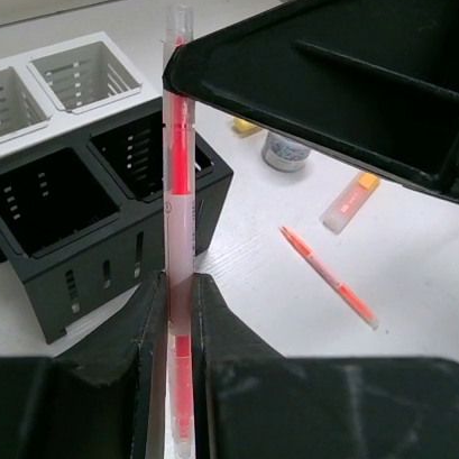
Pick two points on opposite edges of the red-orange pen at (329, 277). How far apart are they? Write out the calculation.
Real size ≈ 14.7 cm
Edge pixels: (280, 227), (377, 326)
Size in the image = √((377 - 280)² + (326 - 227)²) = 139 px
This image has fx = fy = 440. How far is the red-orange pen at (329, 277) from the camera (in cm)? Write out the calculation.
Depth = focal length × real size / size in the image = 440 × 14.7 / 139 = 46.5 cm
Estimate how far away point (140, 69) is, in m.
0.62
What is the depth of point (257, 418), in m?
0.03
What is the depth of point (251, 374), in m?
0.03
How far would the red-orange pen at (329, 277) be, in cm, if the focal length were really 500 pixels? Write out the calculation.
Depth = focal length × real size / size in the image = 500 × 14.7 / 139 = 52.9 cm
